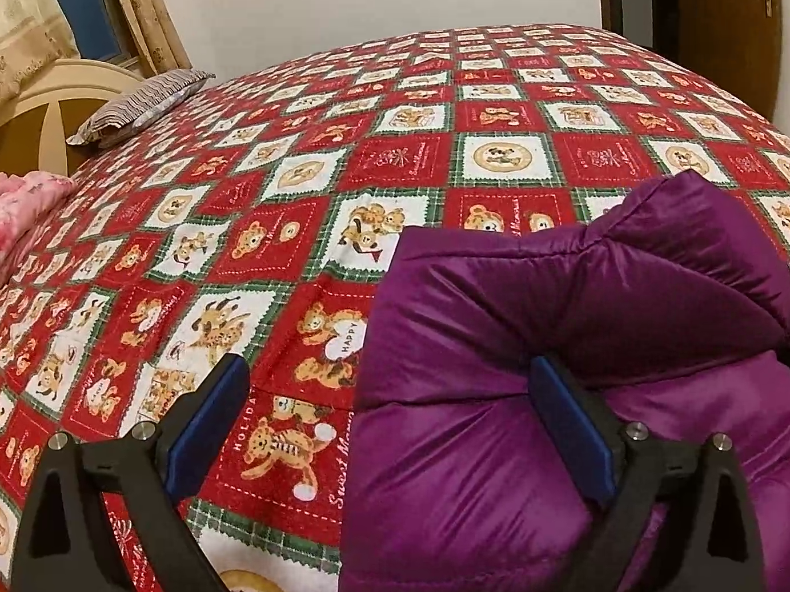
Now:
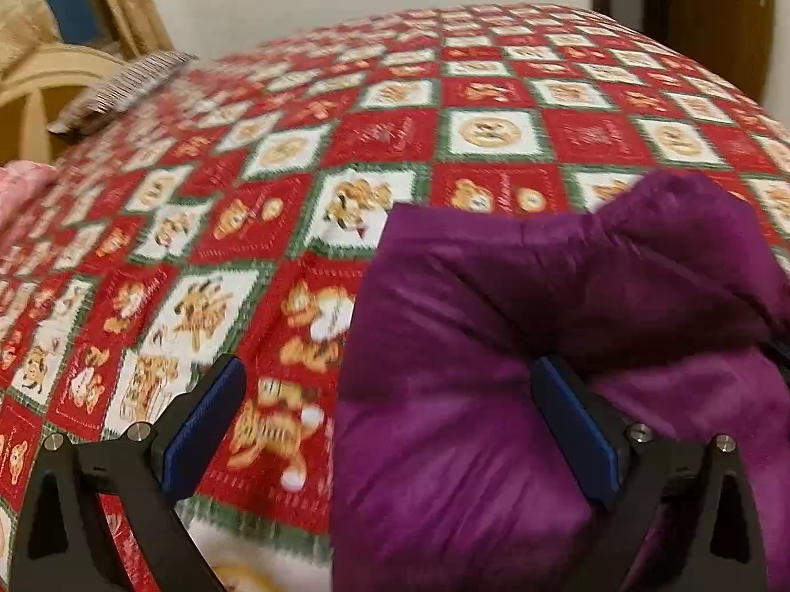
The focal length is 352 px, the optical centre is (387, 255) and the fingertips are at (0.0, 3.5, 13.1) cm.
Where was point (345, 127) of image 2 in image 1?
[361, 151]
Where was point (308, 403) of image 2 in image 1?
[321, 418]
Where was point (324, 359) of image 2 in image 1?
[338, 378]
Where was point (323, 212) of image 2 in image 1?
[339, 235]
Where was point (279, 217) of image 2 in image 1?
[296, 239]
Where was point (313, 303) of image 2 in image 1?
[328, 324]
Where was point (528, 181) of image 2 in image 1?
[539, 206]
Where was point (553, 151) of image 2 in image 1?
[563, 175]
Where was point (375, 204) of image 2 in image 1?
[389, 228]
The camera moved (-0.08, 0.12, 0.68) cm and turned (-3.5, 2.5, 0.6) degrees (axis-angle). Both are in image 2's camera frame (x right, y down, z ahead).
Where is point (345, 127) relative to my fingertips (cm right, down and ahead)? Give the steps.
In image 1: (361, 151)
Lens distortion: small
Without the rotation = (361, 151) rotated by (3.5, -2.5, -0.6) degrees = (344, 127)
Shift in x = 344 - 345 = -1 px, too small to triangulate
Depth by eye ≈ 32.3 cm
Right of the camera ≈ -4.0 cm
Down from the camera ≈ -12.5 cm
From the fingertips = (right, down, depth) - fingertips = (-4.0, -12.5, 32.3) - (0.0, 3.5, 13.1) = (-4.0, -16.0, 19.2) cm
Is that point where the fingertips would close? no
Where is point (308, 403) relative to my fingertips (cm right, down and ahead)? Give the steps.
In image 1: (321, 418)
Lens distortion: too large to triangulate
Depth by eye ≈ 14.8 cm
Right of the camera ≈ -3.6 cm
Down from the camera ≈ 6.7 cm
From the fingertips = (right, down, depth) - fingertips = (-3.6, 6.7, 14.8) - (0.0, 3.5, 13.1) = (-3.6, 3.2, 1.7) cm
Is that point where the fingertips would close? no
